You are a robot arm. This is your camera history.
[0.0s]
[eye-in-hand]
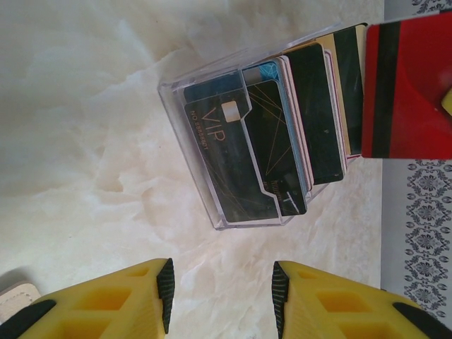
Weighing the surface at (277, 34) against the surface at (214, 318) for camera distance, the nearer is the surface at (214, 318).
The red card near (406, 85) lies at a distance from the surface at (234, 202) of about 0.128 m.
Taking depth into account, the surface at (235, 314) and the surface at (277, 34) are 0.240 m apart.
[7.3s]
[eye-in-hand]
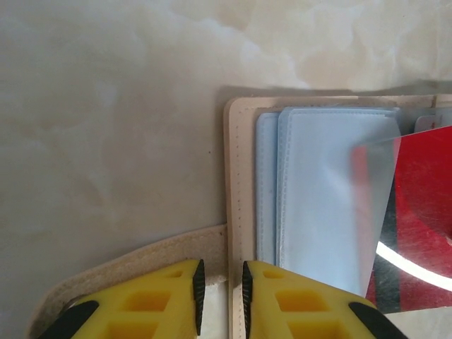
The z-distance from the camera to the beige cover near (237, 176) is 0.092 m.
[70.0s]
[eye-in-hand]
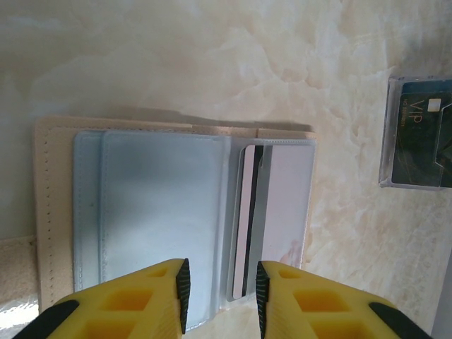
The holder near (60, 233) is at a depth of 0.101 m.
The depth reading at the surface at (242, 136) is 0.147 m.
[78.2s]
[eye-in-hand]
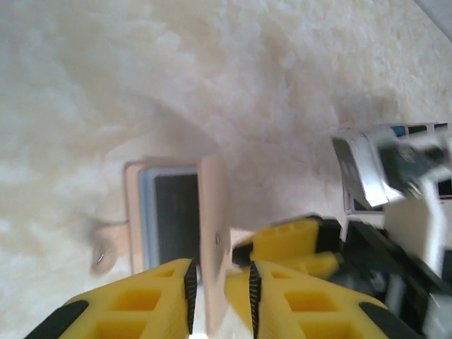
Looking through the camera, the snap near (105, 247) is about 0.187 m away.
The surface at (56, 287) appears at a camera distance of 0.171 m.
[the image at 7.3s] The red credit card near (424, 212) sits 0.116 m from the camera.
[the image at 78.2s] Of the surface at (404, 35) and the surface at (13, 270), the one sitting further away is the surface at (404, 35).
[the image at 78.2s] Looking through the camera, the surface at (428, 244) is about 0.135 m away.
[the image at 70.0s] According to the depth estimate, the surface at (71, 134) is 0.098 m from the camera.
